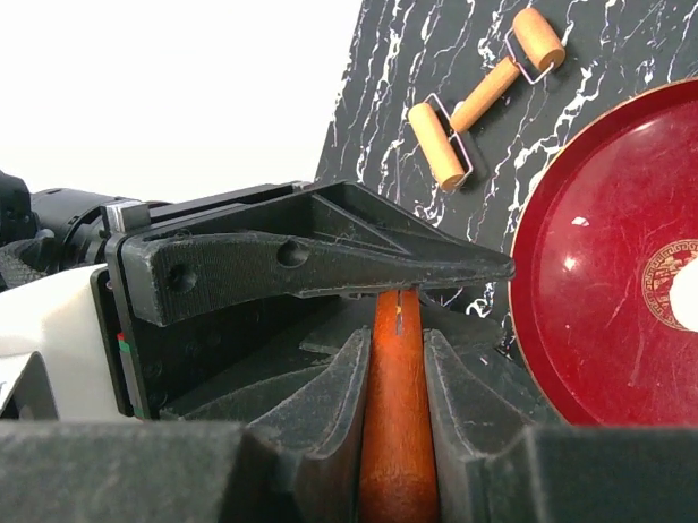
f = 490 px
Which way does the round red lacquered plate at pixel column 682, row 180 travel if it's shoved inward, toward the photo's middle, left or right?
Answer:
left
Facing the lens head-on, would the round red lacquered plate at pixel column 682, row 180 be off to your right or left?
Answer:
left
